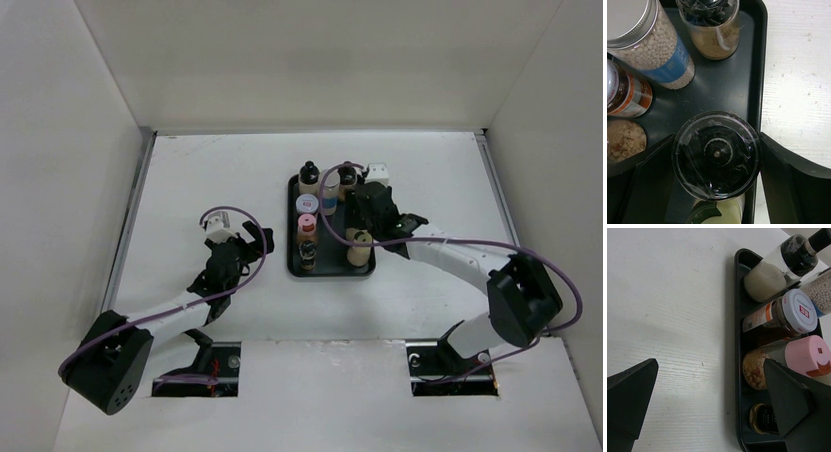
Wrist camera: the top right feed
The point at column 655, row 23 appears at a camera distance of 0.135 meters.
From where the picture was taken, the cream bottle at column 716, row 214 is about 0.146 meters away.
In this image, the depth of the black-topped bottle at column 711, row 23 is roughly 0.177 meters.
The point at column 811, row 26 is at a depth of 0.263 meters.
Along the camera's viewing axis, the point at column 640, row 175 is 0.081 meters out.
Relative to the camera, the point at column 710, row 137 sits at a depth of 0.122 meters.
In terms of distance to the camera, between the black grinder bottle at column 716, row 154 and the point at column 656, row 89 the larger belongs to the point at column 656, row 89.
